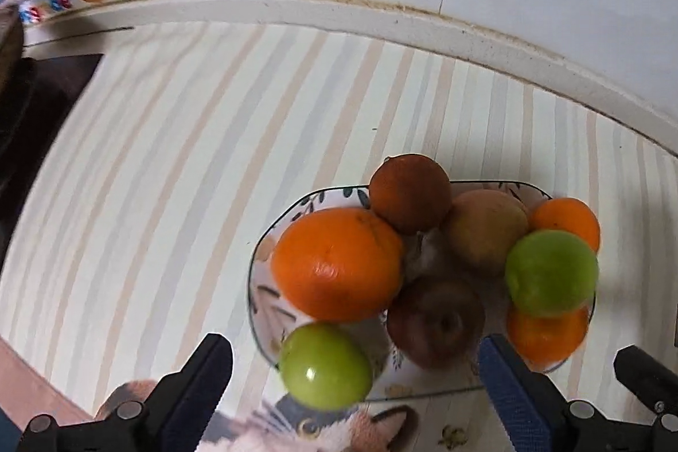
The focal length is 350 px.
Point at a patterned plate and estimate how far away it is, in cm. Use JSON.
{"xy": [275, 317], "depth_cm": 24.8}
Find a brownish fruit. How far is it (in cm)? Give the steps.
Position in the image: (409, 190)
Edges: (380, 166), (443, 218)
Size in pixels = √((443 - 380)² + (218 - 166)²) = 82 px
Real size ≈ 5.4 cm
Distance = focal length · real size / size in pixels = 350 · 5.4 / 82 = 23.0 cm
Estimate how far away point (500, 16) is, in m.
0.280
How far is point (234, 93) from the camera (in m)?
0.328
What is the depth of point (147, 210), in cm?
29.1
